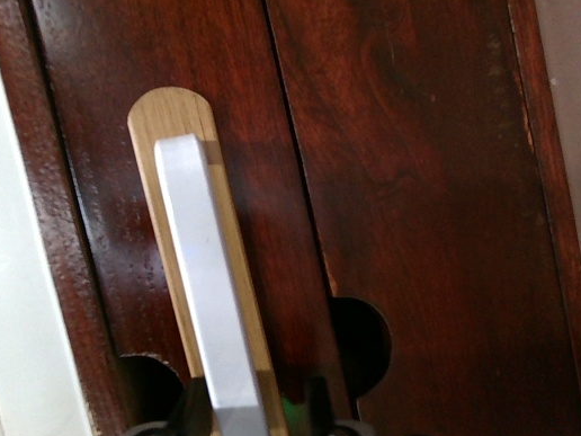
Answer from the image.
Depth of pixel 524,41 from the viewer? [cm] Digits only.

17.5

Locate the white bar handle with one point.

213,322

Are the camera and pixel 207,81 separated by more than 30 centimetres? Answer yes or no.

no

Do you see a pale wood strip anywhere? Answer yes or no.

yes

